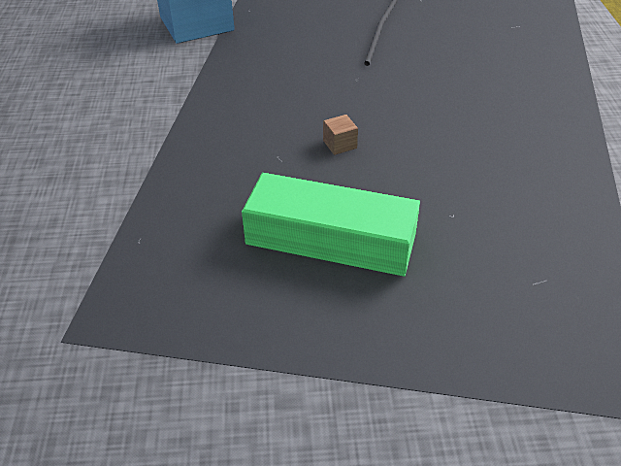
### the block at (331, 222) further from lens than the cube at (340, 134)
Format: JSON
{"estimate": false}

### Which is closer to where the photo was taken from, the spot at (324, 200) or the spot at (281, 432)? Format: JSON
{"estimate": "spot at (281, 432)"}

### nearer the camera? the spot at (312, 186) or the spot at (551, 114)
Format: JSON
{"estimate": "spot at (312, 186)"}

### What distance separates the spot at (288, 188) from the camera, in inches? Format: JSON
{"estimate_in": 18.2}

